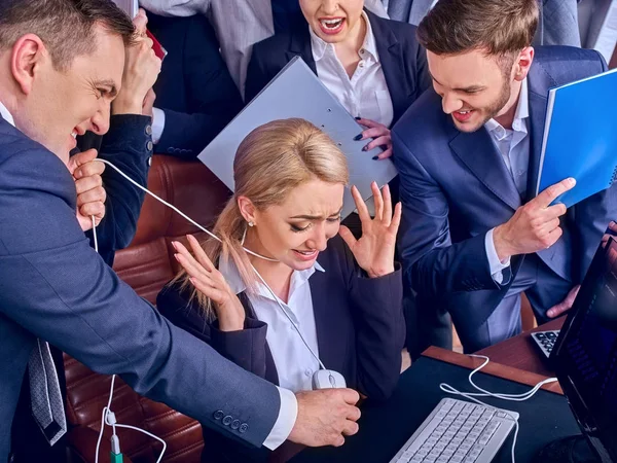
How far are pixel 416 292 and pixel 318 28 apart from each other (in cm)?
86

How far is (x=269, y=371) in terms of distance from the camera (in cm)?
165

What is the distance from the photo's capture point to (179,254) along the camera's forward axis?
56.1 inches

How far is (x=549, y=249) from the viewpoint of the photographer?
2.08m

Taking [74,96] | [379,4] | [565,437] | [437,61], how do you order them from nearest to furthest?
1. [74,96]
2. [565,437]
3. [437,61]
4. [379,4]

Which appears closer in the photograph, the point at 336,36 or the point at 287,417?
the point at 287,417

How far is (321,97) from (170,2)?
1.90 ft

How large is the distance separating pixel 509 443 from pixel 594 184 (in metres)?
0.82

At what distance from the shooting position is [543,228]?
72.1 inches

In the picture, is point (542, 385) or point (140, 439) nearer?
point (542, 385)

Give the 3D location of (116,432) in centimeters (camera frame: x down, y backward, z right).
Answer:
(48, -183, -45)

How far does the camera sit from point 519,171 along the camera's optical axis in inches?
81.2

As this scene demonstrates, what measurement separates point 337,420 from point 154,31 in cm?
141

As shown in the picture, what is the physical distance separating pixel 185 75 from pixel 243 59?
0.63ft

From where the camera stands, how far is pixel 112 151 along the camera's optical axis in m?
1.70

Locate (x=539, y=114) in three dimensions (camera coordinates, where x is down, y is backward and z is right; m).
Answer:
(-0.30, -2.01, 0.60)

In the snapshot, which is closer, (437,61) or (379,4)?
(437,61)

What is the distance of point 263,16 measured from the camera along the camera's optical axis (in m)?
2.26

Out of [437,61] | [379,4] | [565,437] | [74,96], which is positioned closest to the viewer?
[74,96]

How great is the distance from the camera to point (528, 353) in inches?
67.1

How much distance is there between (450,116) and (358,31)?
0.38m

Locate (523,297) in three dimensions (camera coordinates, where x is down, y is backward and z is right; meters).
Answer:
(0.23, -2.70, 0.75)

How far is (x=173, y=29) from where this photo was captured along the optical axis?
2273 mm
